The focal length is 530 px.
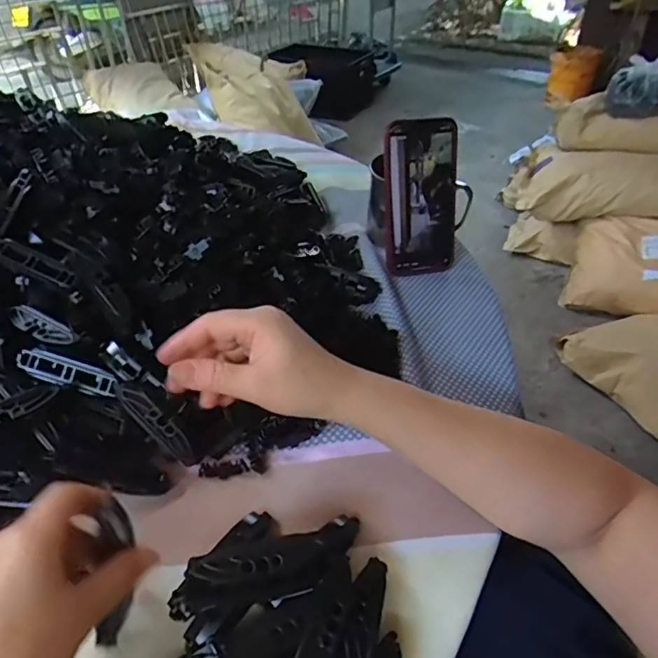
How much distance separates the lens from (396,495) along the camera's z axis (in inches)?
14.63

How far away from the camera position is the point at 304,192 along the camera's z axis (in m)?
0.687

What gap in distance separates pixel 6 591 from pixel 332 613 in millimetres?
158

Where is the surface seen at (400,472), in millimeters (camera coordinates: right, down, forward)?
(51, 104, 380)

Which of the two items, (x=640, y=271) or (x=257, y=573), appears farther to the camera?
(x=640, y=271)

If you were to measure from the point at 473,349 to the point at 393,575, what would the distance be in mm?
237

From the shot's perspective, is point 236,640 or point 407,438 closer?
point 236,640

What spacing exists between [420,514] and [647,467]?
134.5cm

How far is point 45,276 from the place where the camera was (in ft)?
1.323

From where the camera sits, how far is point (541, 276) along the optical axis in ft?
7.057

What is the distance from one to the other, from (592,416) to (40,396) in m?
1.436

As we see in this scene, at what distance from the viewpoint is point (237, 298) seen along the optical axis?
1.437 feet

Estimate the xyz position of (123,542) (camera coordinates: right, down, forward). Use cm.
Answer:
(-11.7, 12.1, 29.9)

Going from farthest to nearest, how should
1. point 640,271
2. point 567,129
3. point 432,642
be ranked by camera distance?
1. point 567,129
2. point 640,271
3. point 432,642

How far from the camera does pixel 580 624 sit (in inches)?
15.29

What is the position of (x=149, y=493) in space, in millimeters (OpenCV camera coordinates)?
(-126, 116, 371)

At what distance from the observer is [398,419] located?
13.32 inches

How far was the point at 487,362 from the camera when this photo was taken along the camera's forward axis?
1.599ft

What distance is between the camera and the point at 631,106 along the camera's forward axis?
1871 millimetres

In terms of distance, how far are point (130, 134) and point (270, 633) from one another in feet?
1.601

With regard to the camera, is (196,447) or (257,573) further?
(196,447)

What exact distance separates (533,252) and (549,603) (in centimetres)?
202.6

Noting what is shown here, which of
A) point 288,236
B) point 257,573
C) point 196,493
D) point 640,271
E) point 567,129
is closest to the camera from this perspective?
point 257,573
